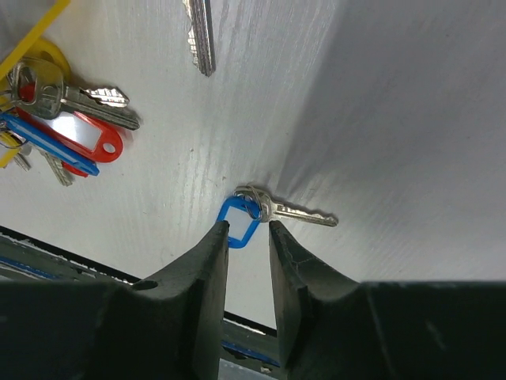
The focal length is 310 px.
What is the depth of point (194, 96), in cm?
12.3
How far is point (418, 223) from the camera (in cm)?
13.7
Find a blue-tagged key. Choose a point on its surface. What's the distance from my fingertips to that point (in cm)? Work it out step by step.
Where the fingertips would meet: pixel (249, 226), depth ≈ 14.9 cm
Blue-tagged key: pixel (234, 213), depth ≈ 16.9 cm
Forward = object depth - fingertip depth = 16.9 - 14.9 = 2.0 cm
Right of the fingertips ≈ -0.8 cm
Down from the fingertips ≈ -0.5 cm
Straight-line distance = sqrt(forward^2 + right^2 + down^2) = sqrt(2.0^2 + (-0.8)^2 + (-0.5)^2) = 2.2 cm
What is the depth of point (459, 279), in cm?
15.6
